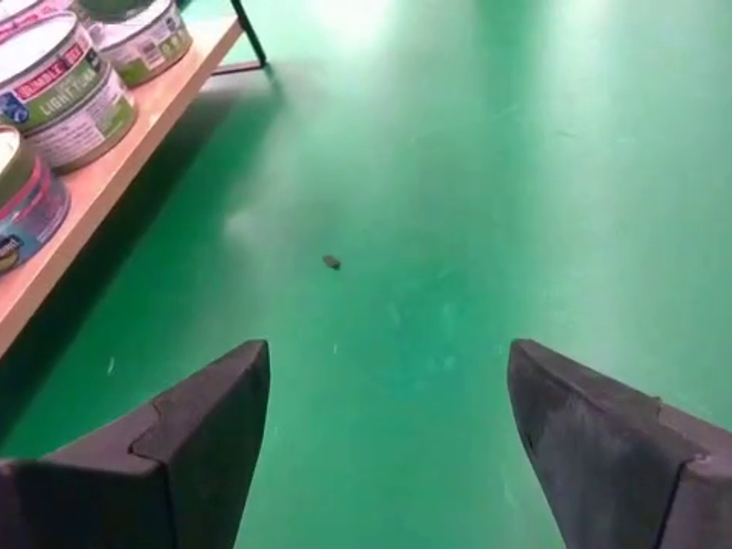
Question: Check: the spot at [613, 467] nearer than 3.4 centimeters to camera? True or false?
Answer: False

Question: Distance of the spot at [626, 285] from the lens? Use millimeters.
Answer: Approx. 203 millimeters

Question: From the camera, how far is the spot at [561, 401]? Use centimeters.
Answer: Approx. 8.4 centimeters

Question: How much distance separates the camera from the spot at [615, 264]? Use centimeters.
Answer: Approx. 21.0 centimeters

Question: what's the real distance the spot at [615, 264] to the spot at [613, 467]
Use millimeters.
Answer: Approx. 158 millimeters

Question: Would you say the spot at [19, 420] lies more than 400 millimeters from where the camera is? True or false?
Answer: False

